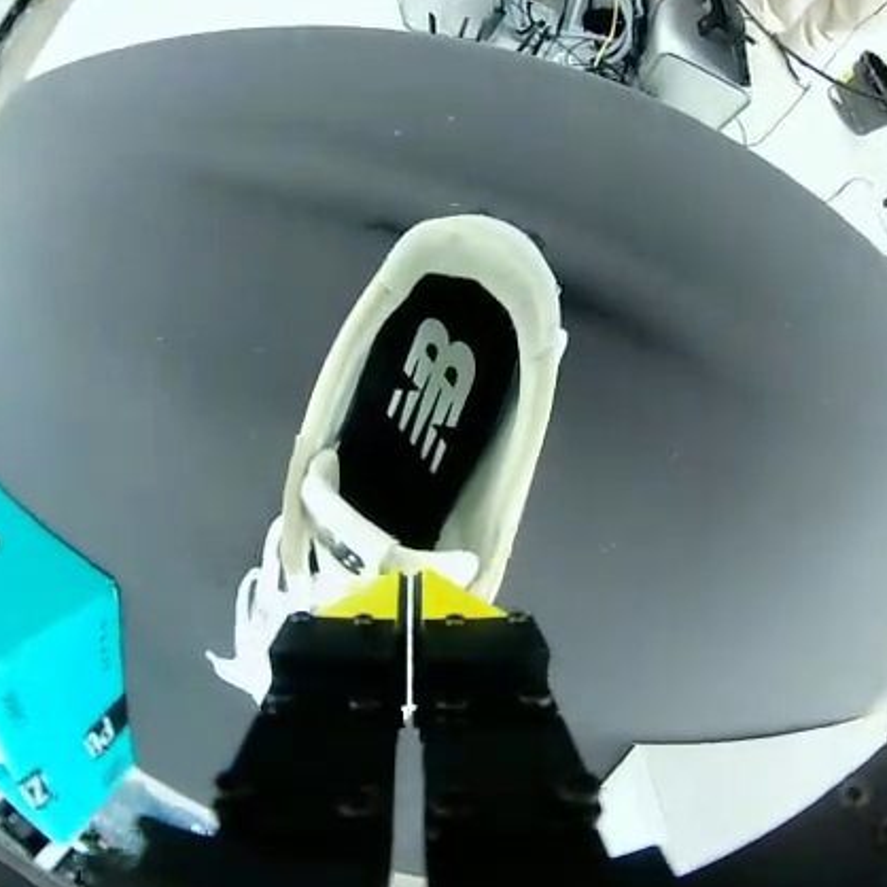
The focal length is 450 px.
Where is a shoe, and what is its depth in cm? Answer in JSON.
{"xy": [425, 423], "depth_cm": 18.0}
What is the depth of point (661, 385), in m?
0.206
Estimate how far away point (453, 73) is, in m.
0.200
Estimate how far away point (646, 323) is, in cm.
20.3
